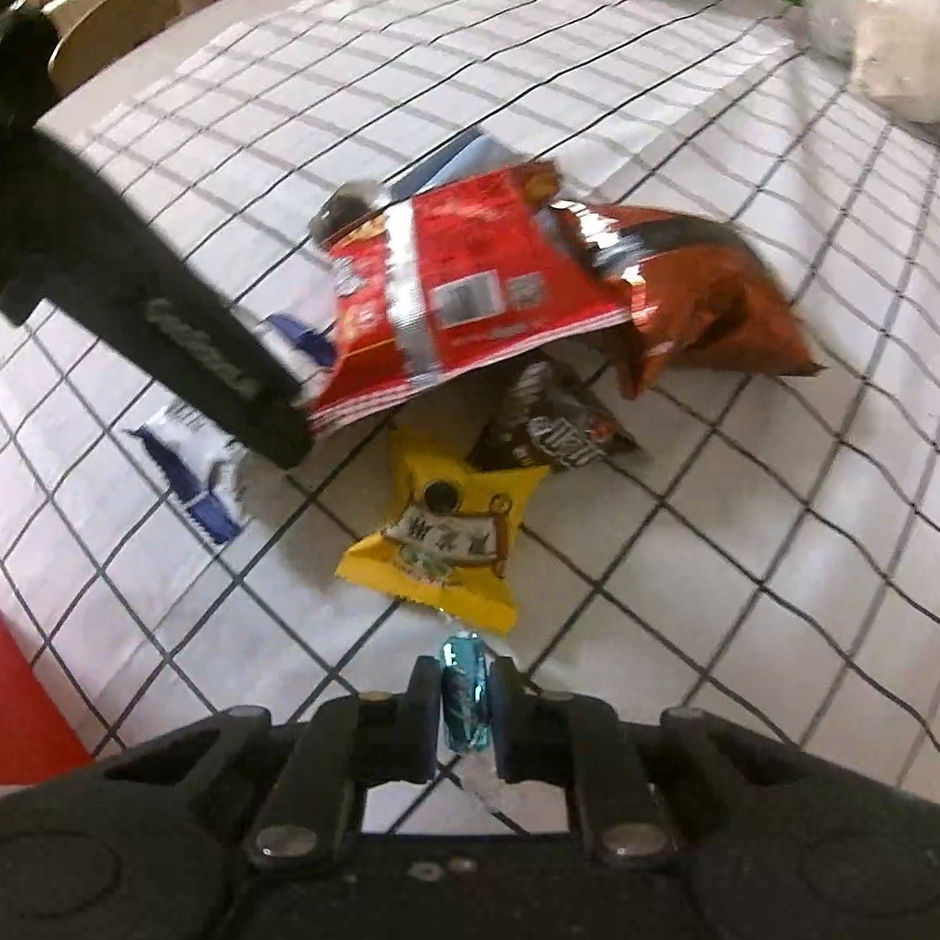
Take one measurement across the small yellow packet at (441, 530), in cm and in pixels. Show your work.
Real size ≈ 4.6 cm
Endpoints: (424, 603), (459, 455)
Size in pixels = √((459 − 424)² + (603 − 455)²) = 152 px
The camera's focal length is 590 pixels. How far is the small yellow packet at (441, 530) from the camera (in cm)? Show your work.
Distance from the camera = focal length × real size ÷ size in pixels = 590 × 4.6 ÷ 152 = 17.9 cm
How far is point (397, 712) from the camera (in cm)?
9.4
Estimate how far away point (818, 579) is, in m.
0.19
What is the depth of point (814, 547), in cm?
19.0
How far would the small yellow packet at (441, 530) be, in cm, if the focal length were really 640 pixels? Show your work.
Distance from the camera = focal length × real size ÷ size in pixels = 640 × 4.6 ÷ 152 = 19.4 cm
